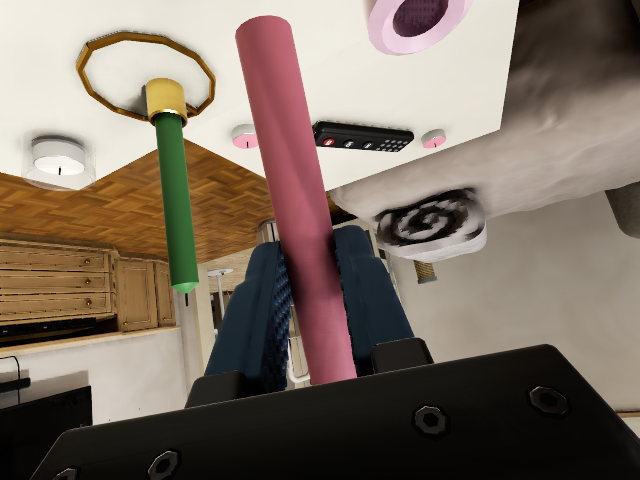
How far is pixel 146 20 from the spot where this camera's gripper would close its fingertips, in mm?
199

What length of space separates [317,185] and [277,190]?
1.3 cm

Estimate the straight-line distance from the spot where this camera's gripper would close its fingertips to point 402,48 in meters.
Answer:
0.105

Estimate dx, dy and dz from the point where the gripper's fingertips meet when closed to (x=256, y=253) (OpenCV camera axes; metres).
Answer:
(-0.018, -0.001, -0.011)

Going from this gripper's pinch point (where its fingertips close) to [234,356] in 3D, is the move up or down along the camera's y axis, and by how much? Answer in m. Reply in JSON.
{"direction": "down", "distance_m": 0.019}

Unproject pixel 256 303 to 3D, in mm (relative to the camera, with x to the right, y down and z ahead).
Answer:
(-16, 16, 84)

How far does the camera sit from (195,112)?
29.4cm

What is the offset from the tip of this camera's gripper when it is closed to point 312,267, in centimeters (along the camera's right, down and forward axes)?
(0.1, 0.3, -1.3)

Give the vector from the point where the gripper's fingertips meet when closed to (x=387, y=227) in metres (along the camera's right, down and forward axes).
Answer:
(0.172, -0.037, 0.708)

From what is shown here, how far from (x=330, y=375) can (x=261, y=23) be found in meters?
0.115

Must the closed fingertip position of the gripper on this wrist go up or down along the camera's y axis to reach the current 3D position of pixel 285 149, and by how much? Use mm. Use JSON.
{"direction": "up", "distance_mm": 35}

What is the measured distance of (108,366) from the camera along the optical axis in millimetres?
2325

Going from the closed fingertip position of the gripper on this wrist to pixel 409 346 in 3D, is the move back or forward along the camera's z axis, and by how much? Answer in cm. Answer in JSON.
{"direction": "back", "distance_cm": 6.1}

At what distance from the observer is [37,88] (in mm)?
242

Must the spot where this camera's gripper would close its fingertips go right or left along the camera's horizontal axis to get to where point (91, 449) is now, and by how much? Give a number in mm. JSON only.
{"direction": "left", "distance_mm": 30}

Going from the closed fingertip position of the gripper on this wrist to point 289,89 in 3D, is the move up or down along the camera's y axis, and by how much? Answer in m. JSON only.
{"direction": "up", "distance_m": 0.054}

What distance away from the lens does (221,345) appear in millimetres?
73

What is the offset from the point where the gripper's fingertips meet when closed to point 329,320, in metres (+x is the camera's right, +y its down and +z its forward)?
(0.006, 0.021, -0.012)

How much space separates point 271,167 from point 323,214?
23mm

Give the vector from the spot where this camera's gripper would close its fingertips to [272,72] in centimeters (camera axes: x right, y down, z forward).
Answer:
(-1.2, -5.9, -1.6)
